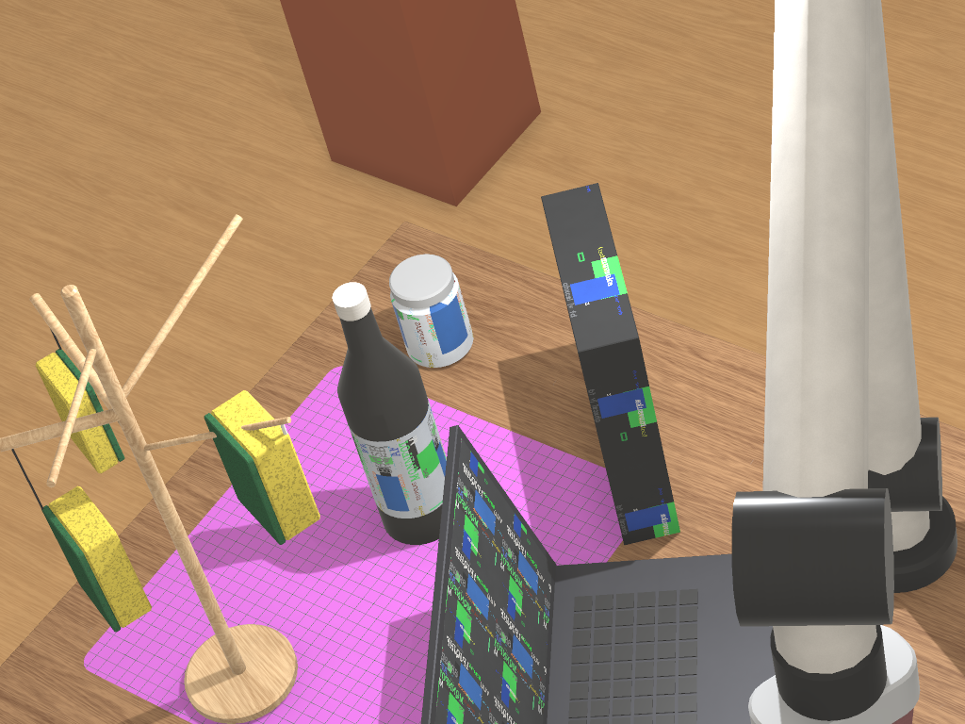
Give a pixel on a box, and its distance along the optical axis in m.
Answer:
[612,363], 2.093 m

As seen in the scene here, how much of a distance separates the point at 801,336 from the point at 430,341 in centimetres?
96.1

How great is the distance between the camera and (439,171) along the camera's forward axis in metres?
3.819

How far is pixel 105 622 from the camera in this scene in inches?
91.56

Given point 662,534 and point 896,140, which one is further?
point 896,140

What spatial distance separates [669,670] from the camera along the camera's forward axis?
2150mm

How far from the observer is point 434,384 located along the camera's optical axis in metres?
2.451

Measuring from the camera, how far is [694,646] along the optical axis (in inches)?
85.12

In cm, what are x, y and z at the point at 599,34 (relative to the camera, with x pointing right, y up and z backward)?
(19.4, 54.1, -408.3)

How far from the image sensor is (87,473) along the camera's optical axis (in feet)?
11.922

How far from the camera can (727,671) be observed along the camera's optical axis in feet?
7.017

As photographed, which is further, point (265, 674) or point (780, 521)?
point (265, 674)

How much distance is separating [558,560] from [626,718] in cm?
20.0

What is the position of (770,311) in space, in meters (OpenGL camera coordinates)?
(0.178, 0.031, -1.531)

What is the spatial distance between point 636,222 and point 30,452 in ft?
3.203

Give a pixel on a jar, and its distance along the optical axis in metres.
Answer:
[430,311], 2.402 metres

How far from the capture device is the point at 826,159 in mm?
1554

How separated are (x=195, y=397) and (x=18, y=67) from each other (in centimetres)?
92.8

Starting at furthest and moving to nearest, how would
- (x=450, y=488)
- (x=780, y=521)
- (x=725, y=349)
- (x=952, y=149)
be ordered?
(x=952, y=149) > (x=725, y=349) > (x=450, y=488) > (x=780, y=521)
